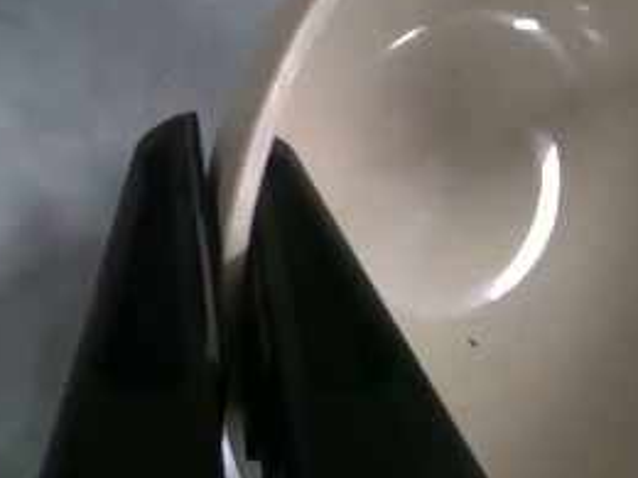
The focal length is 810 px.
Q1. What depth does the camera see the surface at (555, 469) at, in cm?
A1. Roughly 16.9 cm.

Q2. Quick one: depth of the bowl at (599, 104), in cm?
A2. 17.7 cm, roughly.

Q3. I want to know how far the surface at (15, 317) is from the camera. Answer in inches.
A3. 25.7 in from the camera.

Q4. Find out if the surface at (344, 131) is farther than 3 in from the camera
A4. yes

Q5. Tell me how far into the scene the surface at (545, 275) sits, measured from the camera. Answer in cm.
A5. The surface at (545, 275) sits about 18.5 cm away.

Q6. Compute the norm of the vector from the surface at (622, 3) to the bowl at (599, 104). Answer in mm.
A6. Close to 21 mm.

